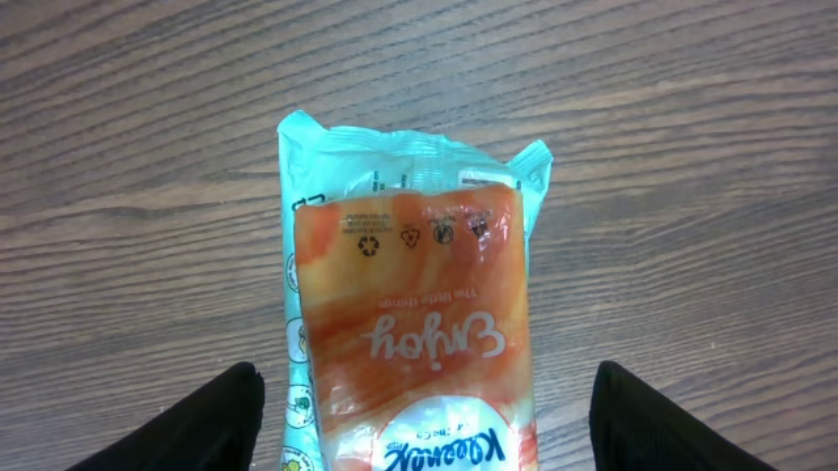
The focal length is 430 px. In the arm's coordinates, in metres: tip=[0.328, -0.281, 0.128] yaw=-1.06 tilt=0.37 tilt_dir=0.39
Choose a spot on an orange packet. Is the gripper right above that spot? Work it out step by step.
Orange packet: at (411, 257)
Spot straight below the gripper: (416, 385)
Offset right in the picture ≈ -0.001 m
Offset up in the picture ≈ 0.029 m
Picture right, in the arm's axes = (cos(yaw), sin(yaw)) = (cos(-1.06), sin(-1.06)) = (0.489, -0.872)
Picture up, in the arm's axes = (-sin(yaw), cos(yaw)) = (0.872, 0.489)
Move = offset right * picture right + offset up * picture up = -0.001 * (0.489, -0.872) + 0.029 * (0.872, 0.489) = (0.025, 0.015) m
New position = tip + move = (0.328, -0.281) + (0.025, 0.015) = (0.353, -0.266) m
Distance to move = sqrt(0.025^2 + 0.015^2) = 0.029 m
Lined up (within 0.02 m)? 0.029 >= 0.02, so no
